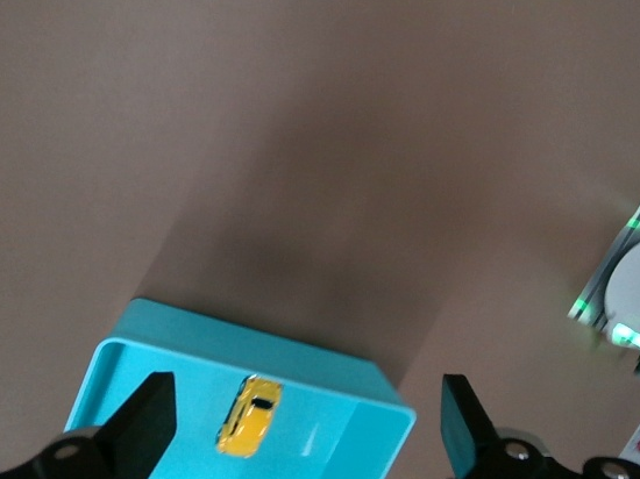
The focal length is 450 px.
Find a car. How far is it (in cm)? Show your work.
Position in the image: (240, 436)
Opposite edges: (231, 408), (269, 426)
Apparent size = √((269 - 231)² + (426 - 408)²) = 42 px
Physical size ≈ 4.8 cm
Depth = focal length × physical size / apparent size = 450 × 4.8 / 42 = 51.4 cm
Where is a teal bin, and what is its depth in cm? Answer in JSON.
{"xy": [341, 424], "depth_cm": 58.1}
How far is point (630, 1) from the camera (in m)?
0.524
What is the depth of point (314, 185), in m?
0.484
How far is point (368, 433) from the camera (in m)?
0.545
